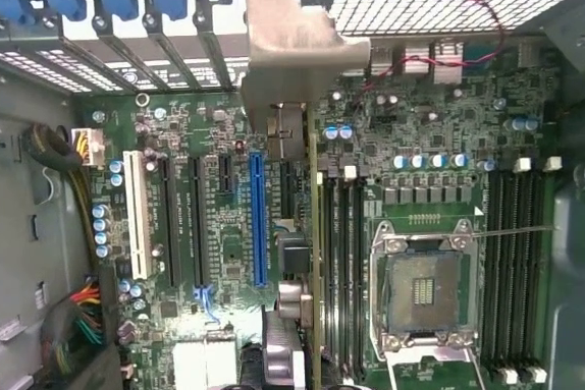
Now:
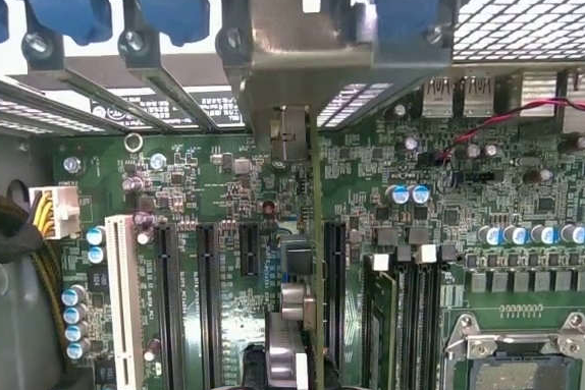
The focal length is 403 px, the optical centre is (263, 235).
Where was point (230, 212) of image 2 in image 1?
[212, 149]
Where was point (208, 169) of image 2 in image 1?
[195, 118]
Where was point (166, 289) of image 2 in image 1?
[167, 205]
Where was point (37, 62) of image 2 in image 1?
[99, 31]
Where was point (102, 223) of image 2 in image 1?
[120, 158]
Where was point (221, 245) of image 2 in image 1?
[206, 174]
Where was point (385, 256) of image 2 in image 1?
[320, 173]
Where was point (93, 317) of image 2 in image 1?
[114, 228]
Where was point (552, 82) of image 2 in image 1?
[426, 50]
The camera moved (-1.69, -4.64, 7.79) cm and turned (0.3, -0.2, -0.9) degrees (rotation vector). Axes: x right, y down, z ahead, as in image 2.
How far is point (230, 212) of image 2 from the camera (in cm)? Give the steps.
Same point in image 1: (212, 149)
Lens distortion: small
Without the rotation = (212, 149) rotated by (-0.3, 0.2, 0.9) degrees = (215, 150)
Disparity in y = 150 - 212 = -62 px
Pixels from centre = 150 - 235 = -85 px
Depth = (focal length × move down - pixels from centre × move ahead) / disparity = (403 × (-4.64) - (-85) × 7.79) / (-62) = (-1869.92 - (-662.15)) / (-62) = -1207.77 / (-62) = 19.5 cm
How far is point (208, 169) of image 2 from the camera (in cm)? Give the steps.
Same point in image 1: (195, 118)
Lens distortion: small
Without the rotation = (195, 118) rotated by (-0.3, 0.2, 0.9) degrees = (198, 119)
Disparity in y = 119 - 169 = -50 px
Pixels from centre = 119 - 235 = -116 px
Depth = (focal length × move down - pixels from centre × move ahead) / disparity = (403 × (-4.64) - (-116) × 7.79) / (-50) = (-1869.92 - (-903.64)) / (-50) = -966.28 / (-50) = 19.3 cm
